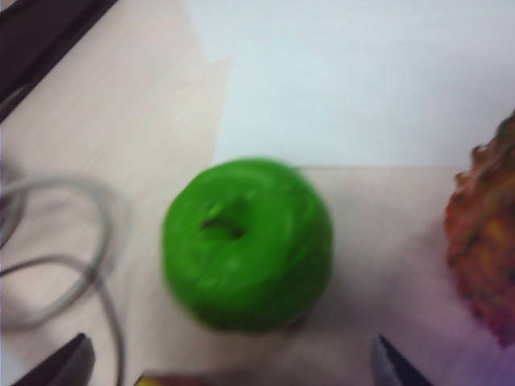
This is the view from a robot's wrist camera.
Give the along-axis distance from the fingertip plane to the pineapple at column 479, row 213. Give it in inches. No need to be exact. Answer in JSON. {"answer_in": 2}
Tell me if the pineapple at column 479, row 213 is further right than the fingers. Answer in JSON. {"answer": true}
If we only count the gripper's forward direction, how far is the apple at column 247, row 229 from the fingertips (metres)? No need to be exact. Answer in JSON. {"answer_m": 0.06}
